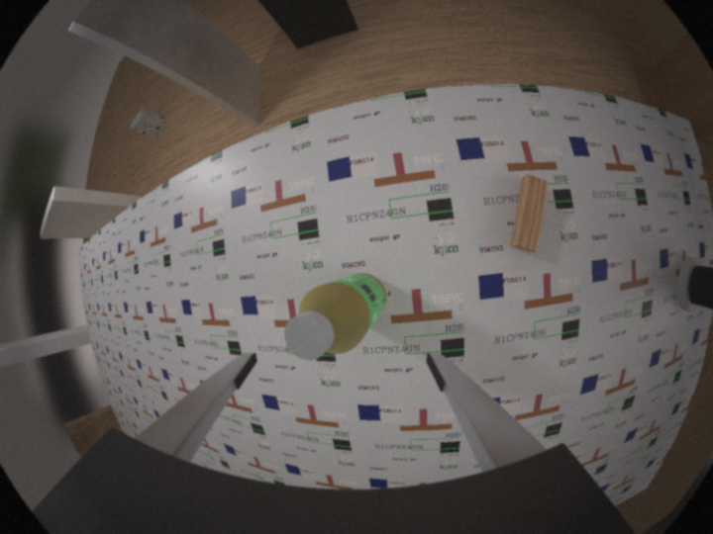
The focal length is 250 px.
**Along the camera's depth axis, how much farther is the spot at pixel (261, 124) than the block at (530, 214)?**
0.976m

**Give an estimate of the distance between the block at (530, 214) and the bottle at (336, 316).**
0.222m

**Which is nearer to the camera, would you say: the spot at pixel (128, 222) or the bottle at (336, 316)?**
the bottle at (336, 316)

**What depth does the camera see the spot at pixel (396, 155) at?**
0.275m

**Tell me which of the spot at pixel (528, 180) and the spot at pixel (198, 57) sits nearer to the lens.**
the spot at pixel (528, 180)

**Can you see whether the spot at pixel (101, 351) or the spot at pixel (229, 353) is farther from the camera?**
the spot at pixel (101, 351)

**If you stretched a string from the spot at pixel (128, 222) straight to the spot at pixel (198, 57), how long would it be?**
0.857m

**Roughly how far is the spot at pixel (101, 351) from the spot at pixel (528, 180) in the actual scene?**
1.323m

